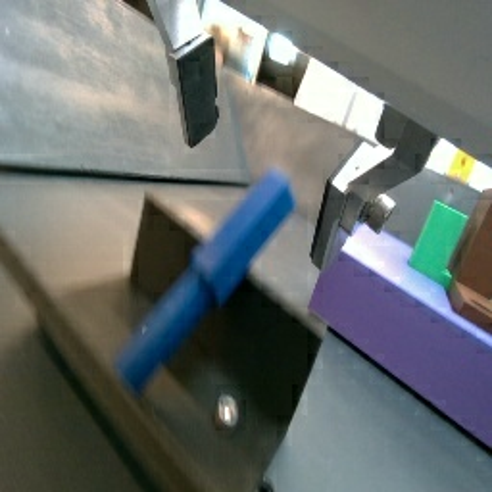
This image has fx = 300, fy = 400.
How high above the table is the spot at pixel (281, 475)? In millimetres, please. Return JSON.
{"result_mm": 0}
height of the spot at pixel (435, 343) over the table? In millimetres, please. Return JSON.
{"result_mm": 37}
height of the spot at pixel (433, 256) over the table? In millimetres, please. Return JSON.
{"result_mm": 70}
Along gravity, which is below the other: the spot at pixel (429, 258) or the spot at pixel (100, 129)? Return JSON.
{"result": "spot at pixel (100, 129)"}
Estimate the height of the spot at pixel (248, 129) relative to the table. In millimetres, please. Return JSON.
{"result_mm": 78}
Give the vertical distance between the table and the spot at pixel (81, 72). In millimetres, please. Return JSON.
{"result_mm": 69}
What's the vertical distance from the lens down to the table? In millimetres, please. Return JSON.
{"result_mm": 102}
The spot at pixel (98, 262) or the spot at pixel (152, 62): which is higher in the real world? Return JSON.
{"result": "spot at pixel (152, 62)"}
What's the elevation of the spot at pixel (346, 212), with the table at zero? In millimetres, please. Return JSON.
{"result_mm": 91}
